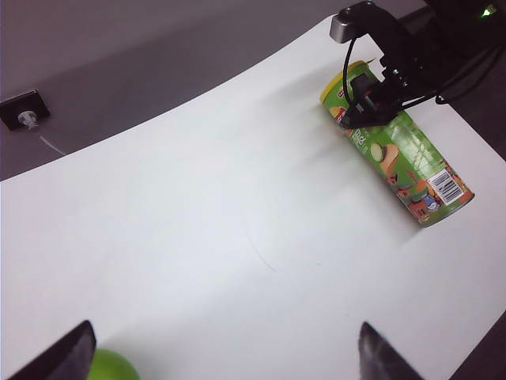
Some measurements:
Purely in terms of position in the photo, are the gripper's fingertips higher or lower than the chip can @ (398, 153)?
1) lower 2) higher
1)

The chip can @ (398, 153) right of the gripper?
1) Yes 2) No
1)

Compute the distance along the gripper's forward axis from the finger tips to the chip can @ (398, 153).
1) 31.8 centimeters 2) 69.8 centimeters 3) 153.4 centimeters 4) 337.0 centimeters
1)

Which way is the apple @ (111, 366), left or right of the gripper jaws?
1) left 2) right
1)

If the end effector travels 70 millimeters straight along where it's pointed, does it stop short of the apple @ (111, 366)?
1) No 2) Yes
2)

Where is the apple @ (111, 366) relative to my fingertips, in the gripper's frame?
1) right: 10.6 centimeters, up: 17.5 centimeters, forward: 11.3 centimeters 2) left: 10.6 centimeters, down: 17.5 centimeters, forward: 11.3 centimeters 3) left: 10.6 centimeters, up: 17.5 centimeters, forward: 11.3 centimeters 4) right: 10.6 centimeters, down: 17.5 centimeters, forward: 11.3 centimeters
2)

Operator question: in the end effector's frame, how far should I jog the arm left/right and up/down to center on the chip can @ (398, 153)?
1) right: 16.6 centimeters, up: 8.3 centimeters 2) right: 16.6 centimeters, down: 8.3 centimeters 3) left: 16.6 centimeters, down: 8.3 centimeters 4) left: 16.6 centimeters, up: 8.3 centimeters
2)

